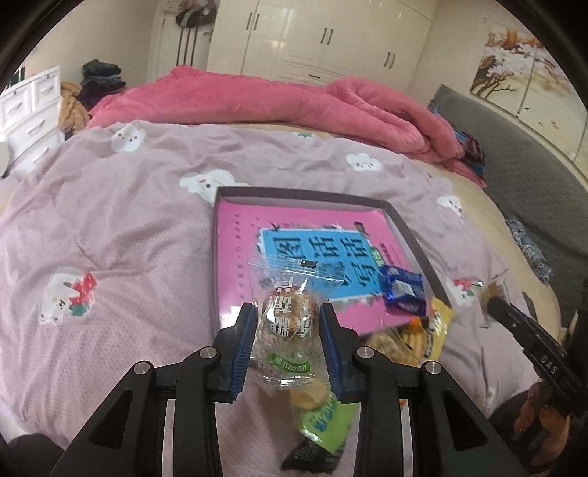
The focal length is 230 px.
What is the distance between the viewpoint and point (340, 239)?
32.9 cm

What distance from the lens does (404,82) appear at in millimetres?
1993

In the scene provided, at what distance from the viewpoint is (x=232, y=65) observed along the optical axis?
5.788ft

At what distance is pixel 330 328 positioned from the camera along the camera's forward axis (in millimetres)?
92

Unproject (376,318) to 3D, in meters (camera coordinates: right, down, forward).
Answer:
(0.106, 0.082, 0.253)

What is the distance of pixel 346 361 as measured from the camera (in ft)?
0.240

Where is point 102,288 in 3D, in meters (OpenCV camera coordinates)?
(-0.210, 0.042, 0.188)

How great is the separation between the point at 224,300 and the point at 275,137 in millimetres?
411

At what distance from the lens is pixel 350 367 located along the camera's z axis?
7.1 cm

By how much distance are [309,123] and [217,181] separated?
19.49 inches

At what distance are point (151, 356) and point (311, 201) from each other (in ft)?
1.004

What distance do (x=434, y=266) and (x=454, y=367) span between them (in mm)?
187

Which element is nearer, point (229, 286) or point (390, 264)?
point (229, 286)

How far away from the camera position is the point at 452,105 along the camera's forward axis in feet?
4.143

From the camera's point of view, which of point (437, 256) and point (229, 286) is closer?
point (229, 286)

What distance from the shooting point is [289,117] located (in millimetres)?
650

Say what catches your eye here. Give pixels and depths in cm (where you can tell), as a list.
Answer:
- grey headboard (522, 165)
- grey tray (415, 242): 33.1 cm
- mauve cover (110, 239): 22.1 cm
- blue biscuit packet (404, 290): 25.6 cm
- rolled pink quilt (294, 106): 62.5 cm
- round cake (290, 323): 10.6 cm
